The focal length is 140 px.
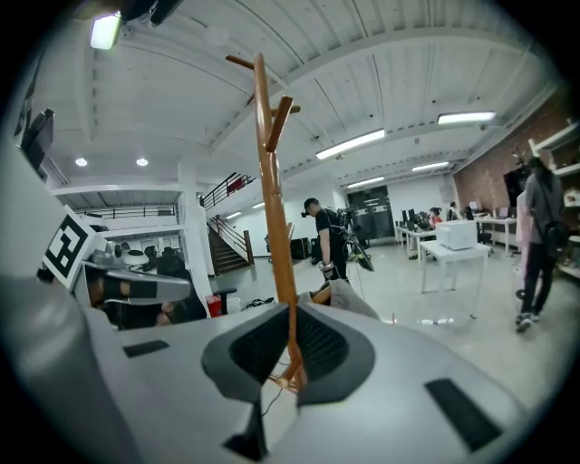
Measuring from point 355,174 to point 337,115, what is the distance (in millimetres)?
2732

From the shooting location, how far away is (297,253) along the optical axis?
13.874 feet

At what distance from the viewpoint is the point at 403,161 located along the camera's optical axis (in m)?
3.123

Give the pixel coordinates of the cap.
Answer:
(349, 297)

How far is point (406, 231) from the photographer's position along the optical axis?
2872mm

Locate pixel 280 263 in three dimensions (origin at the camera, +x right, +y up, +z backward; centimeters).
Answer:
(-1.7, -4.5, -20.1)

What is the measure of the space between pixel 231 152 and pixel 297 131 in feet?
4.055

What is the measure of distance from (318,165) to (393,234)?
3551 mm

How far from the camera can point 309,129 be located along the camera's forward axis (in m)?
1.914

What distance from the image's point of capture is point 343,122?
178.5cm

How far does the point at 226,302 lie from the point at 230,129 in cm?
212.2

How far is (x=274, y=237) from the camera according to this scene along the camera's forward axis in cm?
20.3

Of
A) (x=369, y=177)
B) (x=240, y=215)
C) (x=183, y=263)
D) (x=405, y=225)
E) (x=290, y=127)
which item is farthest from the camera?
(x=240, y=215)

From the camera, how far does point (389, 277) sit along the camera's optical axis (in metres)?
2.194

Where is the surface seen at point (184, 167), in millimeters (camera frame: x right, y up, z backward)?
(-1609, 998, -1626)

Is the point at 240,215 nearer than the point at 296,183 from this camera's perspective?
No

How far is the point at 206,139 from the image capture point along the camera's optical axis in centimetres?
166.0

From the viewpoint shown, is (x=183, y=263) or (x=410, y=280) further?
(x=410, y=280)
